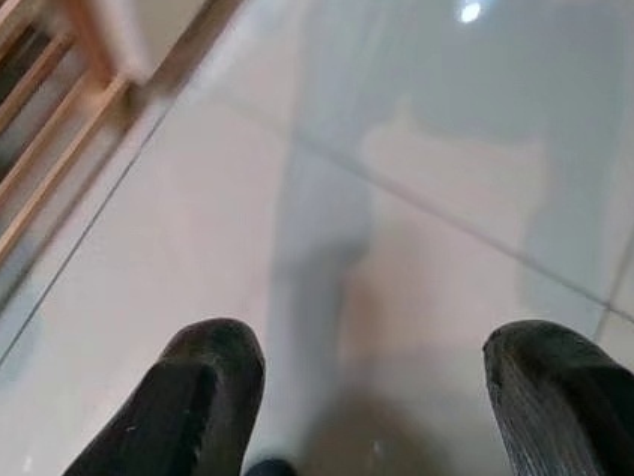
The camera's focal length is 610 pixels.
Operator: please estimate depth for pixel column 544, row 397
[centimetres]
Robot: 7.7 centimeters
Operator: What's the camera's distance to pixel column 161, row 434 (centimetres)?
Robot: 6.5 centimeters
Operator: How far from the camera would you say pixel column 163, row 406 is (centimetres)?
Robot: 6.9 centimeters
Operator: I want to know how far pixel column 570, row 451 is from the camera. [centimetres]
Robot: 6.9 centimeters
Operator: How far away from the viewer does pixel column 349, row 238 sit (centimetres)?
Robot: 67.7 centimeters
